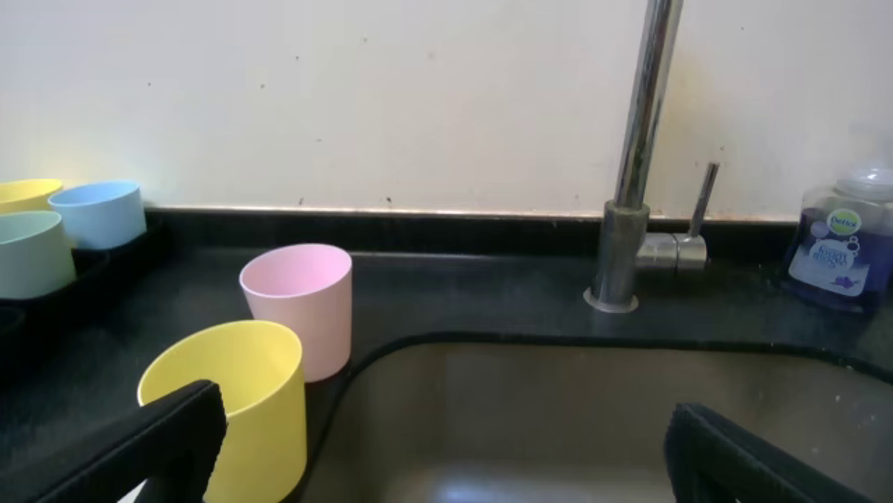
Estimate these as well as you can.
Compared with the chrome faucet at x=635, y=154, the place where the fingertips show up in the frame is lower.
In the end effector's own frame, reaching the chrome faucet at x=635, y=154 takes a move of 15.9cm to the right, 3.3cm down and 32.4cm forward.
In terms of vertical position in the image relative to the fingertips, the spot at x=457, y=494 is further down.
